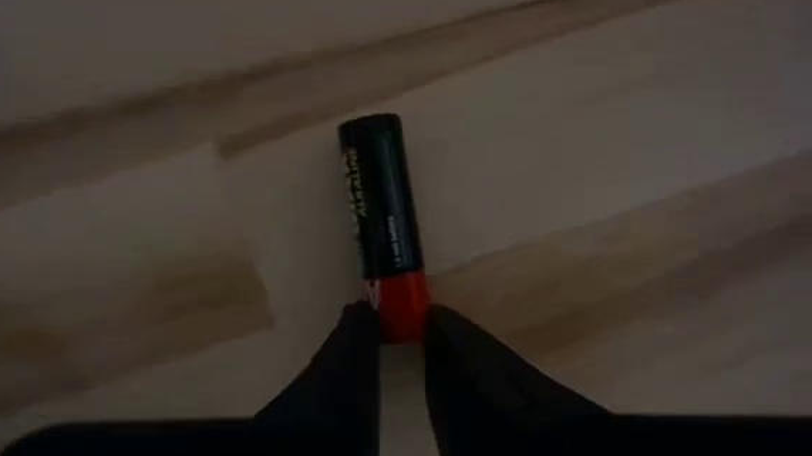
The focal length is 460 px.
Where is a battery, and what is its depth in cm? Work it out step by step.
Pixel: (371, 137)
Edge pixels: (367, 115), (404, 341)
Size in the image = sqrt((404 - 367)^2 + (341 - 115)^2) = 229 px
Physical size ≈ 4.8 cm
Distance = focal length * physical size / size in the image = 460 * 4.8 / 229 = 9.6 cm
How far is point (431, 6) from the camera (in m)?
0.110
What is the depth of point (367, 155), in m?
0.097
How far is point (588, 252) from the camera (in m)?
0.114
